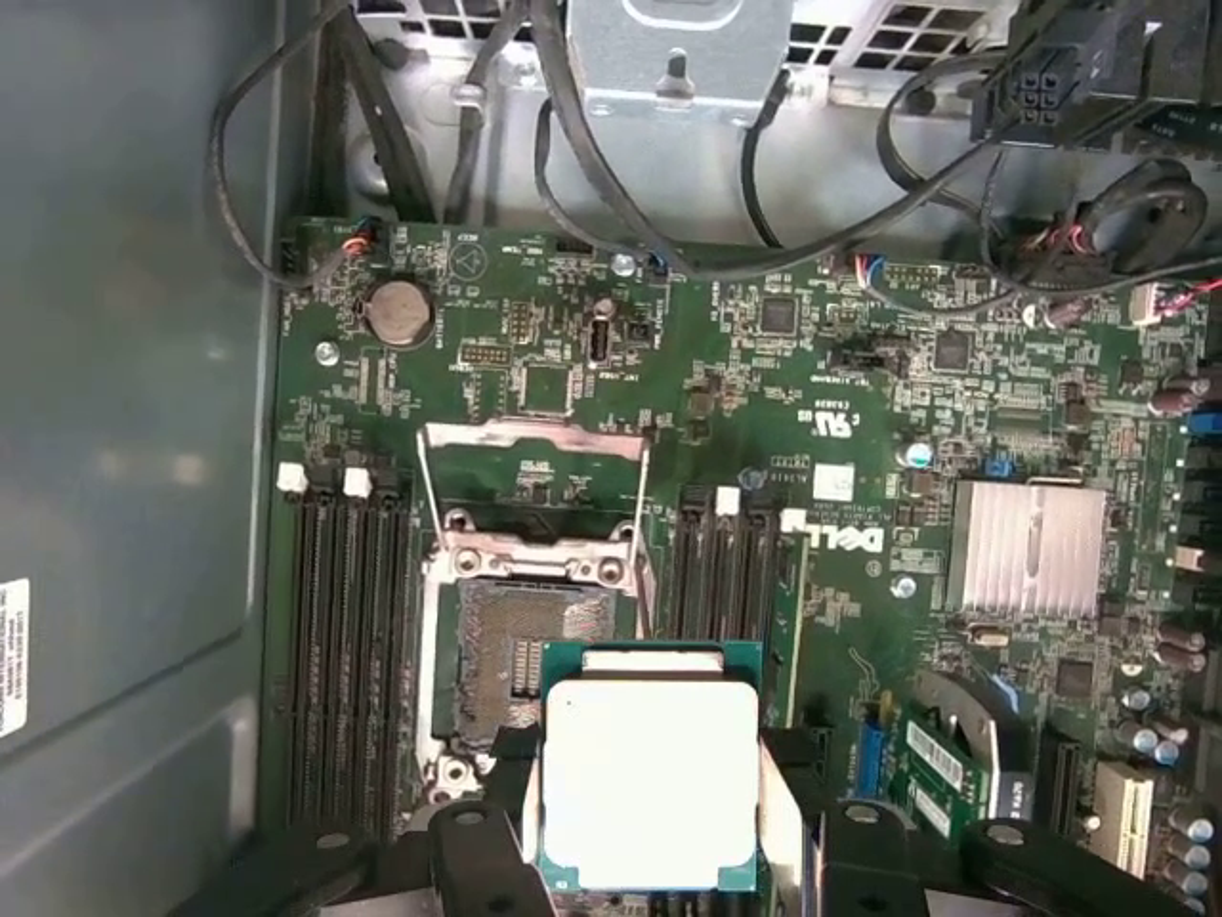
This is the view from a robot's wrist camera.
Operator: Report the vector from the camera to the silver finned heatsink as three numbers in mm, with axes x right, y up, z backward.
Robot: [135, -23, -242]
